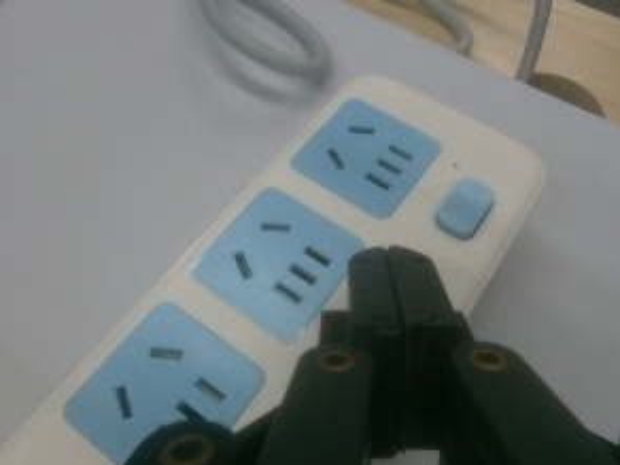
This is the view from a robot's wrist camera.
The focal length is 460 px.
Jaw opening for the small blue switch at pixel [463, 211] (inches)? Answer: That'd be about 0.4in.
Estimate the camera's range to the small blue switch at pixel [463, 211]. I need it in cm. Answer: 12.8cm from the camera.
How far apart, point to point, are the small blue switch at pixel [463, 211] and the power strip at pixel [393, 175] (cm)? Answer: Straight line: 2.3cm.
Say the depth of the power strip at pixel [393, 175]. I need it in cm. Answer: Looks like 13.4cm.
